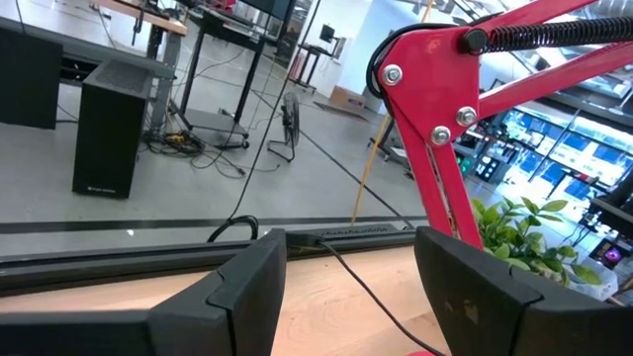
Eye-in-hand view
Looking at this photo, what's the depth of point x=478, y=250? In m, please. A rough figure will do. From where the picture was taken, point x=478, y=250 is about 0.08 m away.
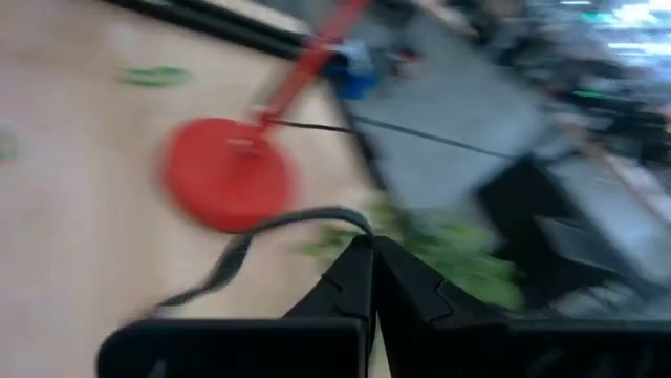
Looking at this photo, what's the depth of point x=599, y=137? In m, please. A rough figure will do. From where the picture was taken, point x=599, y=137 is about 2.66 m away.
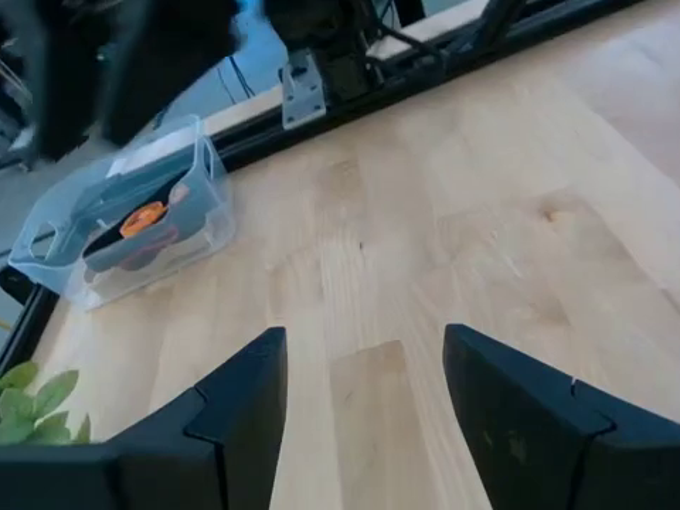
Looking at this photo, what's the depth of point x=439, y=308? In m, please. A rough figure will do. From where the picture was taken, point x=439, y=308 is about 0.29 m away.
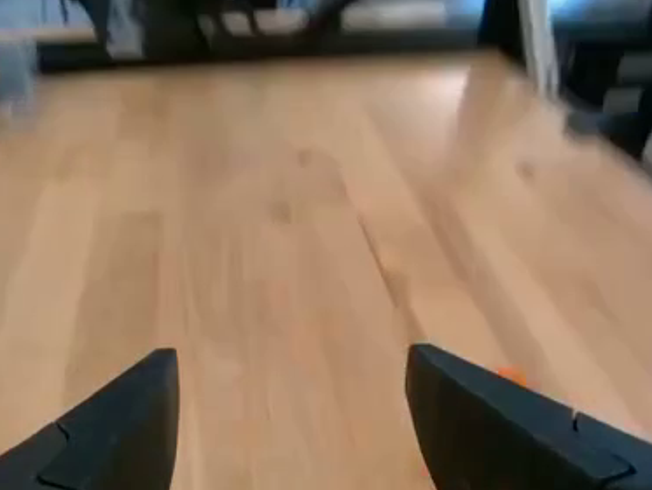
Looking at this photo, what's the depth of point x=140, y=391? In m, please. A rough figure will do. From where the picture was taken, point x=140, y=391 is about 0.08 m away.
